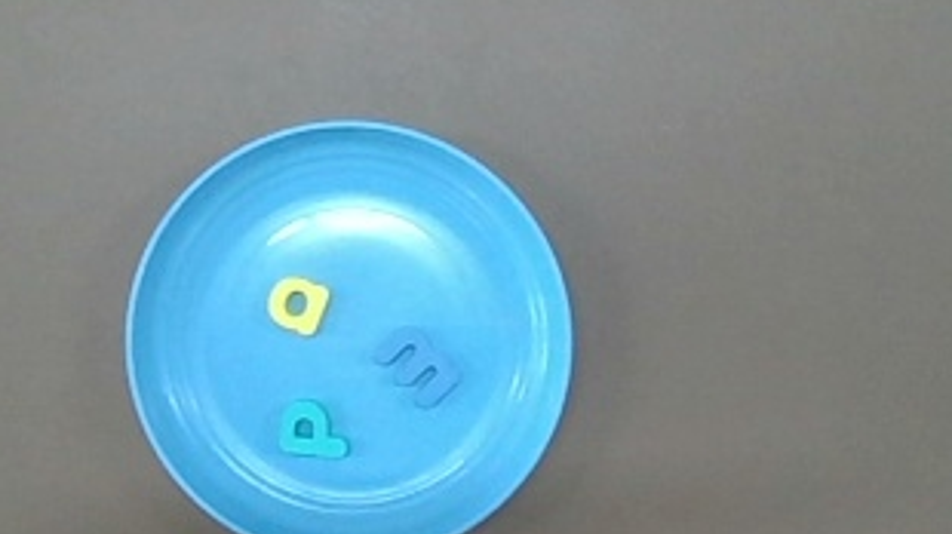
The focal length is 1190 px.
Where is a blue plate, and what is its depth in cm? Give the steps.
Position in the image: (348, 314)
Opposite edges: (127, 343), (569, 343)
Span in pixels = 569 - 127 = 442 px
Physical span: about 19.8 cm
Distance = focal length * physical span / span in pixels = 1190 * 19.8 / 442 = 53.3 cm
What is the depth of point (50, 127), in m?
0.553
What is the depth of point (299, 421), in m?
0.551
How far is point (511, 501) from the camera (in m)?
0.560
